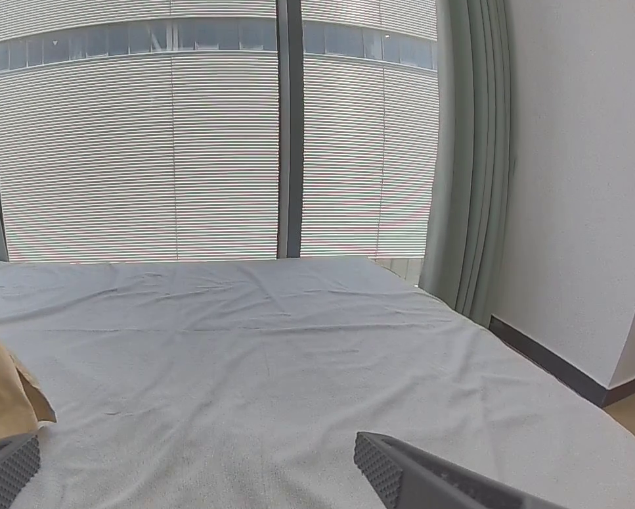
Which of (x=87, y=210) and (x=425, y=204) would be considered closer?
(x=87, y=210)

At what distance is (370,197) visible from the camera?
65.66 inches

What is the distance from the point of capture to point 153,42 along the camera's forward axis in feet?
4.157

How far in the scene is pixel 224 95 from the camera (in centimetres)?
144.0

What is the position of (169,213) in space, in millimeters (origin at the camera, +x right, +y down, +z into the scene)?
(-664, -196, 1449)

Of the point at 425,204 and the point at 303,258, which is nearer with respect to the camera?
the point at 303,258

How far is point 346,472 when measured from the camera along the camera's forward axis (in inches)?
16.44

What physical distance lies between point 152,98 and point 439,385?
150.0cm

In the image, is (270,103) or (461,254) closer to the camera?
(270,103)

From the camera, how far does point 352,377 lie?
2.158 feet

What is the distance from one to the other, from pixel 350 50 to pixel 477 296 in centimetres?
132.7

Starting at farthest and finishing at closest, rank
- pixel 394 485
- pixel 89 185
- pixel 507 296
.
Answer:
pixel 507 296 > pixel 89 185 > pixel 394 485

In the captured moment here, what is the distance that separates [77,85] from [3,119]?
1.351 feet

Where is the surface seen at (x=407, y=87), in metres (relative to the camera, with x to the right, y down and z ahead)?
(0.472, -0.793, 1.624)

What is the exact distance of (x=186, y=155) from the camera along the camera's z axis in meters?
1.428

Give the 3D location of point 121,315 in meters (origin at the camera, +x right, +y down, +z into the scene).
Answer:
(-0.509, 0.165, 0.783)

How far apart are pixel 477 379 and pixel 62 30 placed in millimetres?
1978

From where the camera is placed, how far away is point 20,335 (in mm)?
585

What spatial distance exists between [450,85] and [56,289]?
1.856 m

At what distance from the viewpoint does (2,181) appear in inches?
43.58

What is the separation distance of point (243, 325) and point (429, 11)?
180.2 centimetres

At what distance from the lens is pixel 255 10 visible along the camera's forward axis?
1407 millimetres

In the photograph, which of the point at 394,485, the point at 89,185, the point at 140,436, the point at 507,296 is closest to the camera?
the point at 394,485
